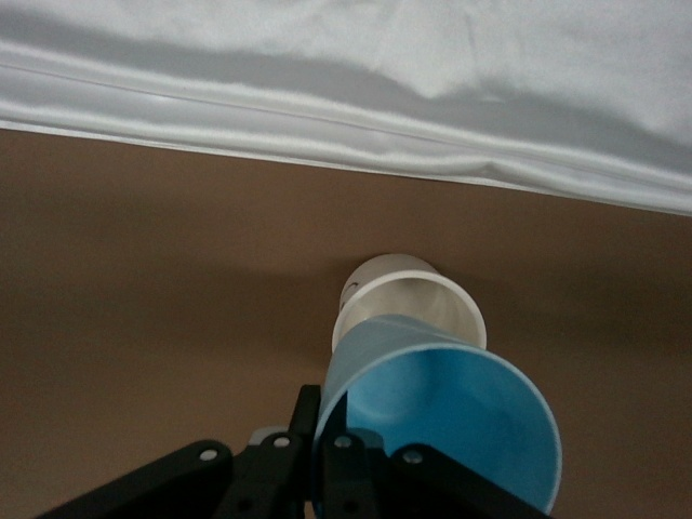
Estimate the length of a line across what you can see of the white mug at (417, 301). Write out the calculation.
Actual span ≈ 8.7 cm
Edge pixels: (340, 303), (474, 300)
Span in the image = √((474 − 340)² + (303 − 300)²) = 134 px
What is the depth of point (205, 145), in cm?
30.5
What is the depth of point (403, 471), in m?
0.105
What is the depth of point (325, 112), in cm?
29.6
